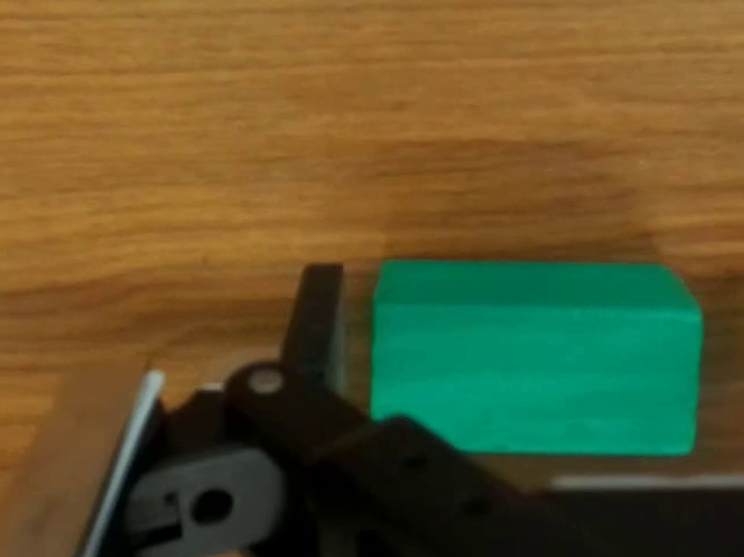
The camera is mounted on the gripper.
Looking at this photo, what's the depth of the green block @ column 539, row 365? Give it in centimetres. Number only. 16.0
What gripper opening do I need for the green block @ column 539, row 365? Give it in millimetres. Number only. 39
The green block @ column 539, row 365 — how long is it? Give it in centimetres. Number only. 6.1
